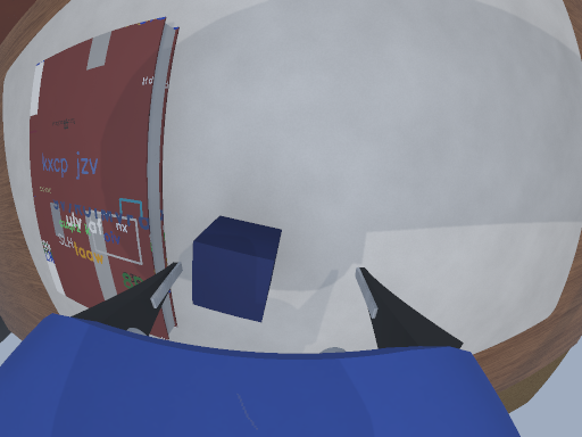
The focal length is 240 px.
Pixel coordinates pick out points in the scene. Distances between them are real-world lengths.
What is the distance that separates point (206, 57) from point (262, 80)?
0.031 meters

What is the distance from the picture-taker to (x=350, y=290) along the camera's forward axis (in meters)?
0.126

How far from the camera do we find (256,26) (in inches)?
3.39

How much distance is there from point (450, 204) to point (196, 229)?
13.5 cm

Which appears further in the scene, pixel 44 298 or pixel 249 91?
pixel 44 298

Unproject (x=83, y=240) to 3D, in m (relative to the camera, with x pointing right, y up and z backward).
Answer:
(-0.131, -0.014, -0.111)

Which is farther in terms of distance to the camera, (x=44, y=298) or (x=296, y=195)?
(x=44, y=298)

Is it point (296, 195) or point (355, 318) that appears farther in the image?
point (355, 318)

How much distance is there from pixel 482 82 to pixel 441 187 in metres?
0.065

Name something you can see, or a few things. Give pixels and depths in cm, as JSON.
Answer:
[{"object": "block", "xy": [234, 266], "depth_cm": 8.8}, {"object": "book", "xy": [104, 163], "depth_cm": 9.5}]

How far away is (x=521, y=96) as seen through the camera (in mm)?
82

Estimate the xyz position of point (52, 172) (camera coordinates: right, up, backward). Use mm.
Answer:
(-153, 30, -98)

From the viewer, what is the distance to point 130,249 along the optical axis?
110 mm

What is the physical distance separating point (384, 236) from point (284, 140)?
0.221ft

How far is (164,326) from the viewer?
0.414 feet

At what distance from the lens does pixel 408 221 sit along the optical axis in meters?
0.112

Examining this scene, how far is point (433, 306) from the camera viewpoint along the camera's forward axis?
0.420 feet

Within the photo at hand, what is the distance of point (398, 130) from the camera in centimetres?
9.8
